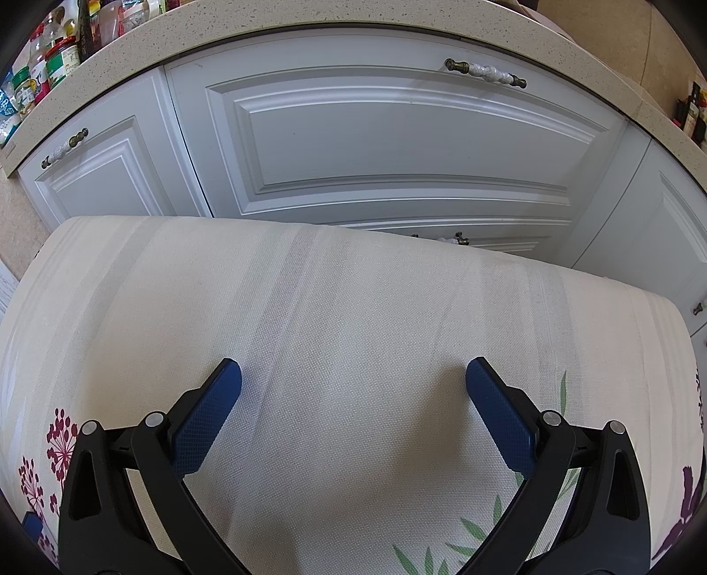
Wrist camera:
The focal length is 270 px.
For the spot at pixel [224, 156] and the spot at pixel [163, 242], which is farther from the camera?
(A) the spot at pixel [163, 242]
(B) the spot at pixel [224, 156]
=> (B)
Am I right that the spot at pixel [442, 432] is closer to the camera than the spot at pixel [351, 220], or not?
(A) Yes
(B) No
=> (A)
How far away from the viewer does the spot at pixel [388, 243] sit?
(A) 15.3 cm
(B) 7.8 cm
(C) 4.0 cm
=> (A)
